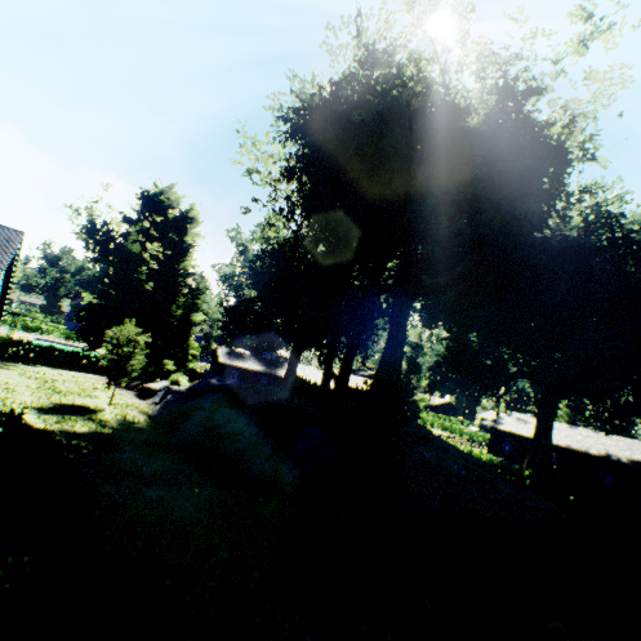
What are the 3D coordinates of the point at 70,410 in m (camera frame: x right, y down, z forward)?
(-12.69, 4.56, 20.66)

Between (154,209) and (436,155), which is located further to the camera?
(154,209)

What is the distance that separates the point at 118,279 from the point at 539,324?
43462 millimetres

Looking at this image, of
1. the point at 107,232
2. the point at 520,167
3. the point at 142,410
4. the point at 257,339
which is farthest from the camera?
the point at 257,339

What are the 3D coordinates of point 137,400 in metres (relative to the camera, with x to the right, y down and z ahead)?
(-12.67, 5.49, 28.32)

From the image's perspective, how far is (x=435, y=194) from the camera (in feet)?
59.2

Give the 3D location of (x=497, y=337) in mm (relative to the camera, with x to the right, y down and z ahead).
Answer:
(15697, 1431, 37791)

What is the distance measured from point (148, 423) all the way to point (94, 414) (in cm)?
271

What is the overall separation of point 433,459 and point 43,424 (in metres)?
17.0

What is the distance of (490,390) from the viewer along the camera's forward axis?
41.8m

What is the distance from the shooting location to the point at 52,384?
25984 millimetres

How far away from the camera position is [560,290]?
30.1 meters

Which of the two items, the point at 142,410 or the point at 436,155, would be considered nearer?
the point at 436,155

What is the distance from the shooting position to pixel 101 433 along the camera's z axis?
59.1 feet

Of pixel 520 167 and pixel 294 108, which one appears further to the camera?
pixel 294 108

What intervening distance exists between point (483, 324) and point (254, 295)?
37332mm

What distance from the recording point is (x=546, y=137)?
25.7 meters

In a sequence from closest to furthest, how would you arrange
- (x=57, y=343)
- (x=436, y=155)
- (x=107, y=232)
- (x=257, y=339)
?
1. (x=436, y=155)
2. (x=107, y=232)
3. (x=257, y=339)
4. (x=57, y=343)

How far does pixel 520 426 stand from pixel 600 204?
95.0 ft

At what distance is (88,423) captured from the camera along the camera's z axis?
19.2 metres

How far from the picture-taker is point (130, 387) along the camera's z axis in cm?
3327

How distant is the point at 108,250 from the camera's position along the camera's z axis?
43.2 metres

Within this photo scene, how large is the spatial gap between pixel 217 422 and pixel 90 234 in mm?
33787
